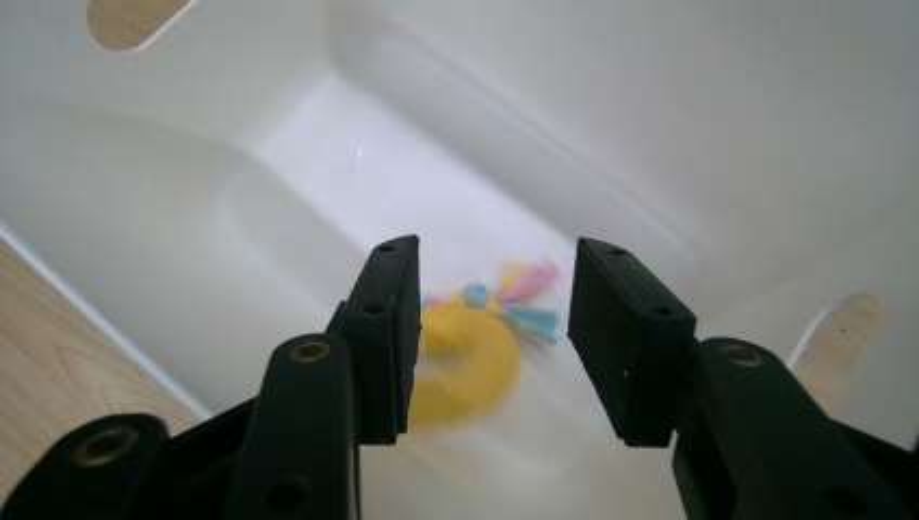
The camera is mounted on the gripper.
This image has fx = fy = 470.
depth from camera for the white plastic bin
About 242 mm

